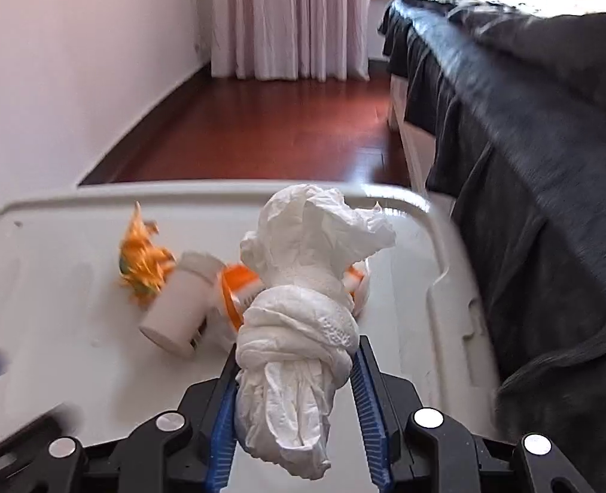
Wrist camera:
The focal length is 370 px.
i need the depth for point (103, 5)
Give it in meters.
Around 0.881 m.
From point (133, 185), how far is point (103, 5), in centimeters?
Around 94.5 cm.
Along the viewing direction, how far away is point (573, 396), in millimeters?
Around 152 mm.
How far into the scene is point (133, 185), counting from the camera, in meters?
Around 0.434 m.
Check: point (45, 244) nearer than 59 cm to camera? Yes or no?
Yes.
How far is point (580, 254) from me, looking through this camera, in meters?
Around 0.171 m.
